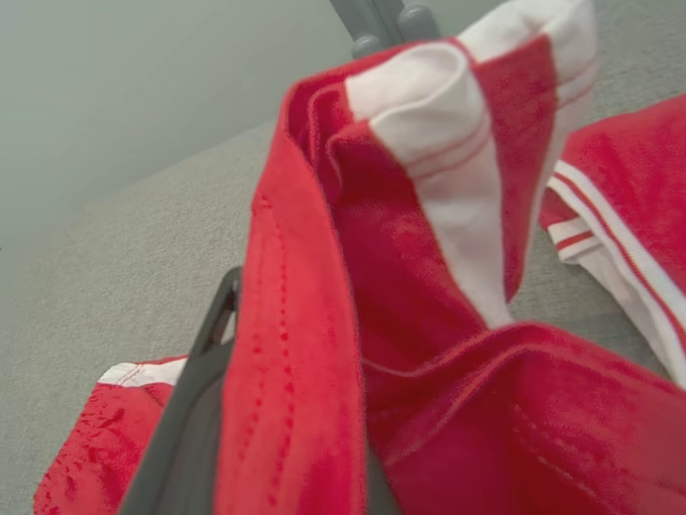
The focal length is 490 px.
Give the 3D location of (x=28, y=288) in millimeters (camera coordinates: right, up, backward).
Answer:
(-269, -28, -382)

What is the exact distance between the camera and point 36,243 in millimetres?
428

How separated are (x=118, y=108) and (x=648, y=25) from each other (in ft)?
2.002

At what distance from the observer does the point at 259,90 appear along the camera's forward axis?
0.637 metres

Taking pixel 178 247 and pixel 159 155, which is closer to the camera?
pixel 178 247

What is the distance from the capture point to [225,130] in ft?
2.240

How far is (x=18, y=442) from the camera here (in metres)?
0.278

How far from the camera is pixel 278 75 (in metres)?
0.623

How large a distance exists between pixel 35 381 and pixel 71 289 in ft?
0.239

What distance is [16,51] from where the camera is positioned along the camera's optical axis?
0.553 m

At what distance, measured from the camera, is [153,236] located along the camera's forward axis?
0.322 m

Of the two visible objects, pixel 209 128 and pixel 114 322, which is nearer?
pixel 114 322

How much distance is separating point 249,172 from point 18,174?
24.76 inches

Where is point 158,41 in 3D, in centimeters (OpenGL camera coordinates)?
(-22.5, 26.9, -56.8)

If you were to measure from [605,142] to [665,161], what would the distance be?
0.020 meters

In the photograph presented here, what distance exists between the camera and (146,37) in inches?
22.12

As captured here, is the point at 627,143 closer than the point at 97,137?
Yes
